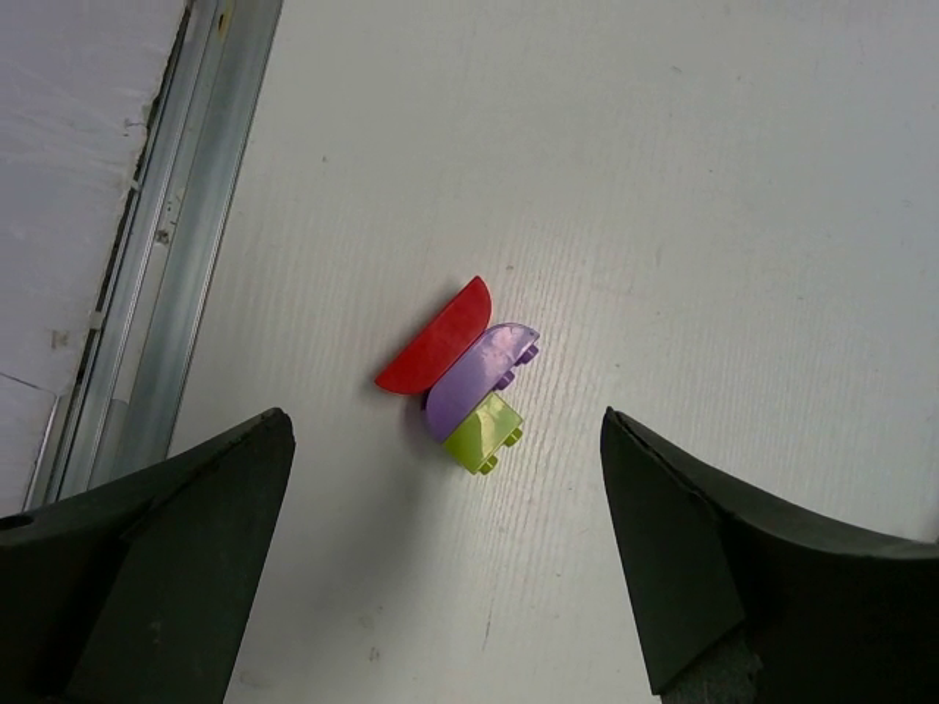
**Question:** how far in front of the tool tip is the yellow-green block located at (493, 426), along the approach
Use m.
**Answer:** ~0.051 metres.

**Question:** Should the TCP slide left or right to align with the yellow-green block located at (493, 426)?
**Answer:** Right.

